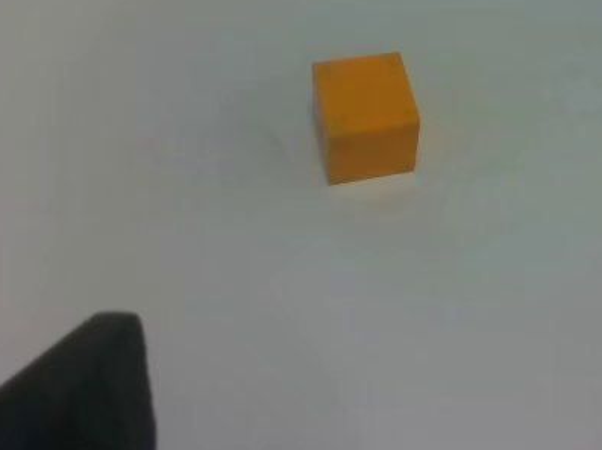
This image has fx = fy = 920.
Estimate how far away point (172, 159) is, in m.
0.409
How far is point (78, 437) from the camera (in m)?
0.099
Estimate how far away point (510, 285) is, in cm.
38.7
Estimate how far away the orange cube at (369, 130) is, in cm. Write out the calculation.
Actual size ≈ 5.4 cm
Opposite edges: (357, 58), (377, 177)
Apparent size = √((377 − 357)² + (177 − 58)²) = 121 px
Distance = focal length × actual size / apparent size = 920 × 5.4 / 121 = 41.1 cm
